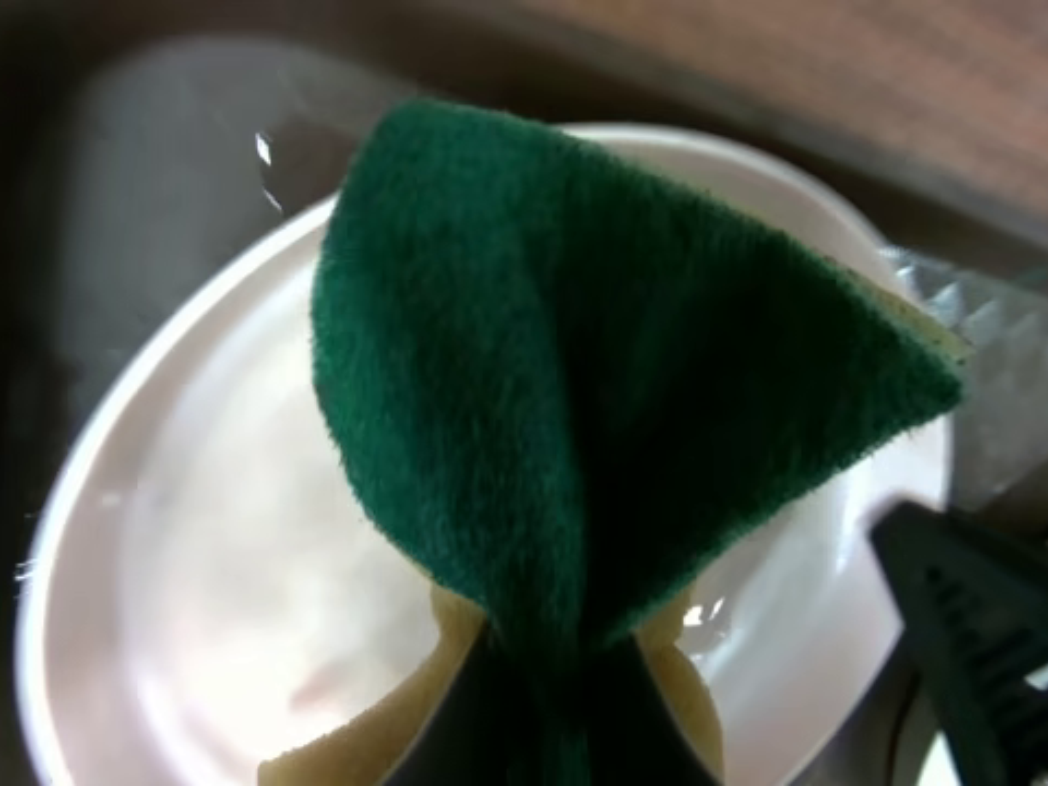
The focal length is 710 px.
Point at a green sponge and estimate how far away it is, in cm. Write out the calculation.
Position in the image: (612, 370)
Endpoints: (384, 533), (726, 208)
Size in pixels = √((726 − 384)² + (533 − 208)²) = 472 px
Physical size ≈ 5.2 cm
Distance from the camera = focal length × physical size ÷ size in pixels = 710 × 5.2 ÷ 472 = 7.8 cm
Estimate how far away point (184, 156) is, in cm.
10.5
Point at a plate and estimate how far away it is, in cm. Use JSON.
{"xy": [223, 612], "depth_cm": 13.4}
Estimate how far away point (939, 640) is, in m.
0.163
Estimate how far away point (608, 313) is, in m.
0.078
